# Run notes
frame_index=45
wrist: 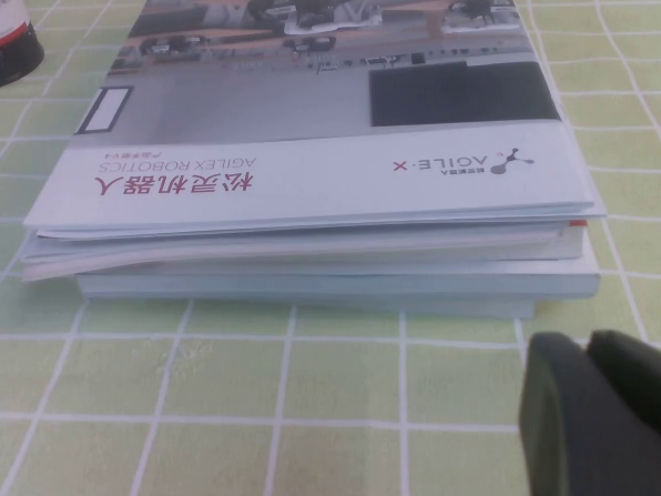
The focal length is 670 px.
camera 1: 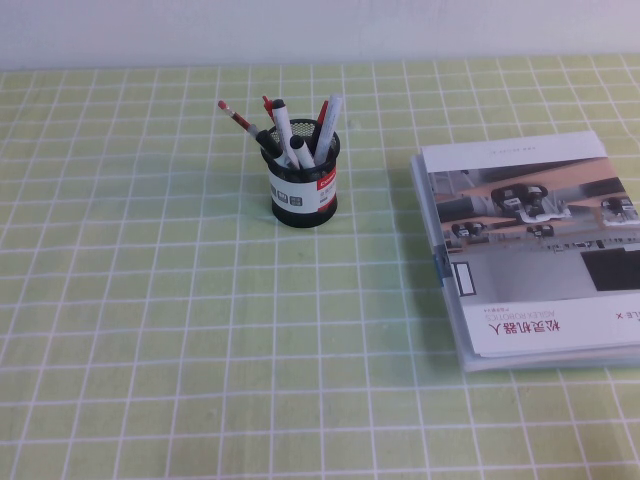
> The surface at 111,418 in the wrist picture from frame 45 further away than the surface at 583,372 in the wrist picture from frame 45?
yes
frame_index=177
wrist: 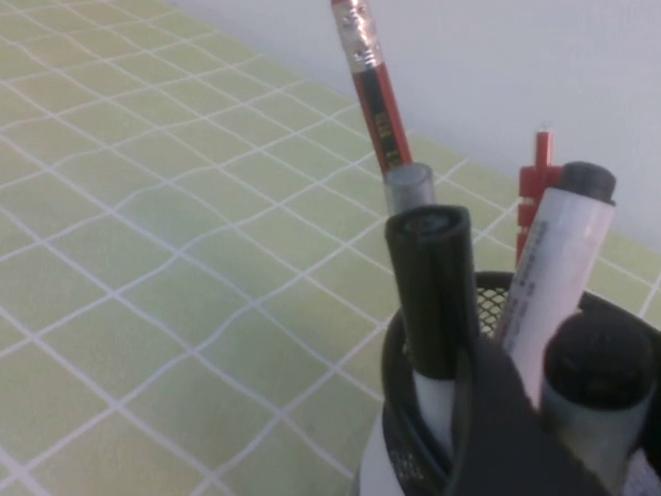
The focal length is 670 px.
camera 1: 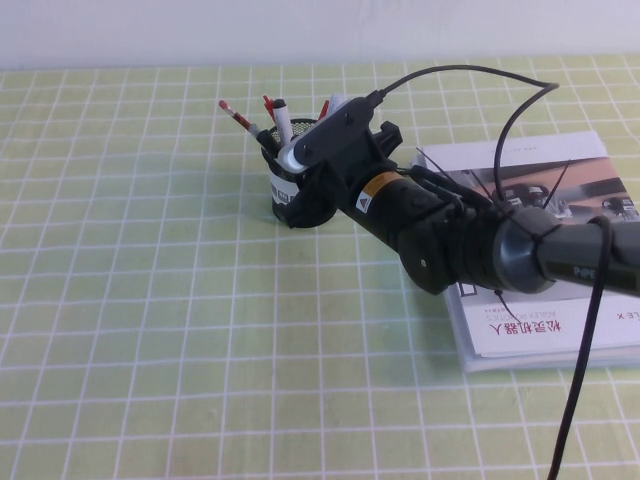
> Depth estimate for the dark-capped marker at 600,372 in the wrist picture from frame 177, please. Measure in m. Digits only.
0.097
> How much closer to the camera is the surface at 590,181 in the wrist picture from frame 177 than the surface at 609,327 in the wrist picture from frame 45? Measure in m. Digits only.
0.114
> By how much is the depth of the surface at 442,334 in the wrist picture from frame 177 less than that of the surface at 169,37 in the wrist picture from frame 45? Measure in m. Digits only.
0.252
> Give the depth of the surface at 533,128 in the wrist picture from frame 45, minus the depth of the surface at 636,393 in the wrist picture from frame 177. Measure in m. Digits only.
0.180
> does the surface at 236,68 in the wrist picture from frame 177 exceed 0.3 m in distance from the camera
yes
